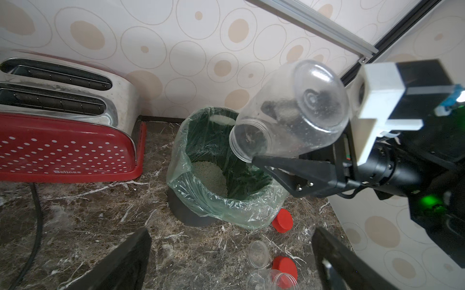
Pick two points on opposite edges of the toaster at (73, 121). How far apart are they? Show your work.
True span ~ 24.1 cm
Endpoints: (73, 62), (73, 182)
Span in the image = 182 - 62 = 120 px
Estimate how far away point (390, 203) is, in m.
0.599
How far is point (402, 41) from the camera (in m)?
0.571
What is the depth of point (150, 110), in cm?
57.2
